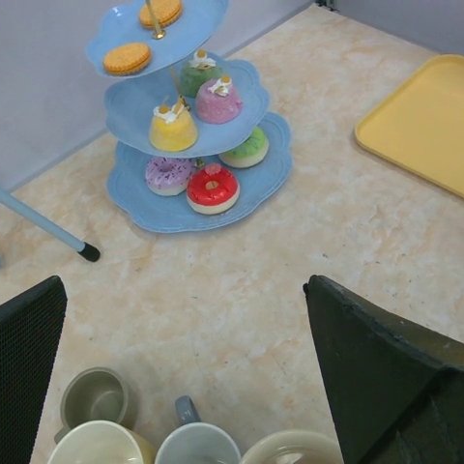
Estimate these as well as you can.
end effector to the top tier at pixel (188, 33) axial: 34 centimeters
